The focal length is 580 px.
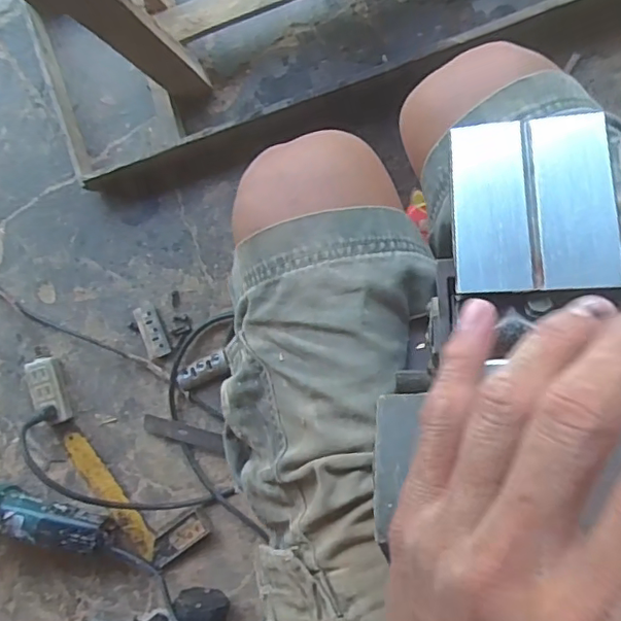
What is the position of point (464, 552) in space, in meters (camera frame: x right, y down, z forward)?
(0.047, 0.072, 0.181)

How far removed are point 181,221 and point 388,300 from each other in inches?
22.92

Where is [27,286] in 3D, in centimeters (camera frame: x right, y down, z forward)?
(-44.3, -3.9, 92.0)

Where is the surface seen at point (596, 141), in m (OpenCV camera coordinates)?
(0.140, -0.083, 0.278)

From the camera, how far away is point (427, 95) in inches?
15.59

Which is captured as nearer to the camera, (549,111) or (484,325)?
(484,325)

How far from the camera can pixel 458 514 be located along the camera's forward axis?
18.9 cm

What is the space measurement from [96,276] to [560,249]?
2.532ft

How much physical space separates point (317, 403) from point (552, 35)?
0.692 metres

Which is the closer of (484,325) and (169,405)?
(484,325)

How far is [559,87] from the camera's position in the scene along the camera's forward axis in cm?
35.1

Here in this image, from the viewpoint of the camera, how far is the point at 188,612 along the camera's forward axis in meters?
0.822

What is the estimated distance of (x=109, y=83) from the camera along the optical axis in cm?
89.0

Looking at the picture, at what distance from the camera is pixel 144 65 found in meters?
0.683

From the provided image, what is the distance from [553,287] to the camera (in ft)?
0.891

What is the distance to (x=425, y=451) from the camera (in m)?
0.213

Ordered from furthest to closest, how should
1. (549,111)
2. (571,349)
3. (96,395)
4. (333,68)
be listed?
(96,395) → (333,68) → (549,111) → (571,349)

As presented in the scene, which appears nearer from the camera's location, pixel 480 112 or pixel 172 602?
pixel 480 112

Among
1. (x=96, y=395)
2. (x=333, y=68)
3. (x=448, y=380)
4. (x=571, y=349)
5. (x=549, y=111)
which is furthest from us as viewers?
(x=96, y=395)

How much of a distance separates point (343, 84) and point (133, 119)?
0.334 meters

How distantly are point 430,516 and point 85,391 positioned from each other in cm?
80.7

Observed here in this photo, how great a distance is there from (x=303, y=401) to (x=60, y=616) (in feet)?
2.658

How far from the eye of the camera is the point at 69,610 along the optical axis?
93.9cm
